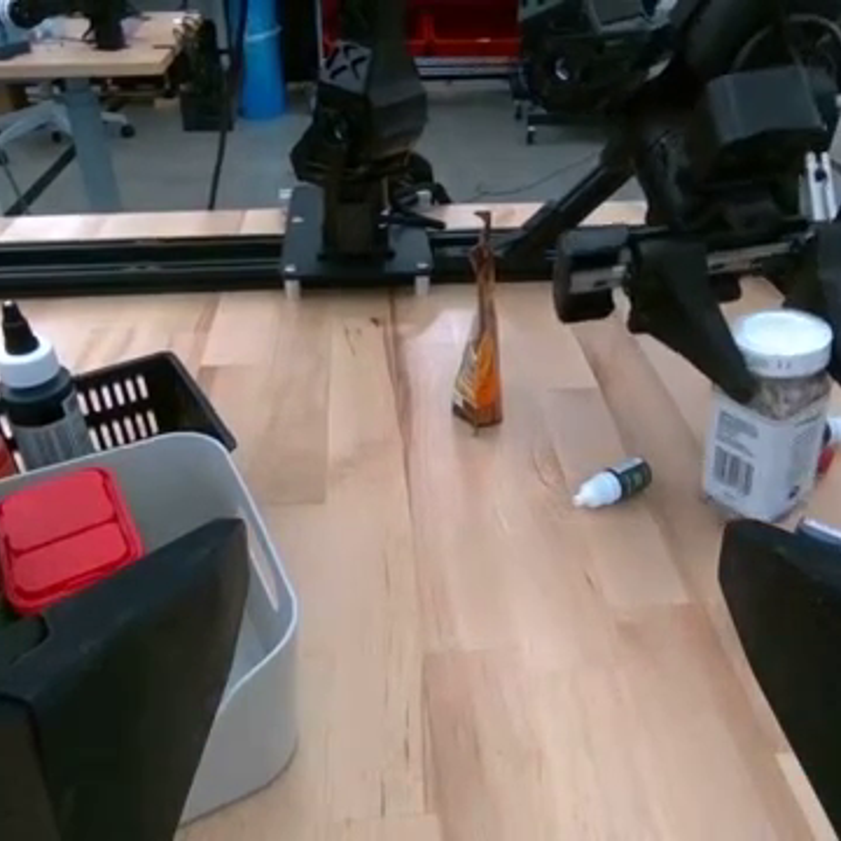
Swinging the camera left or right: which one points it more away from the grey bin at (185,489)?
Right.
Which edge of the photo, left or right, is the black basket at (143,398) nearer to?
Left.
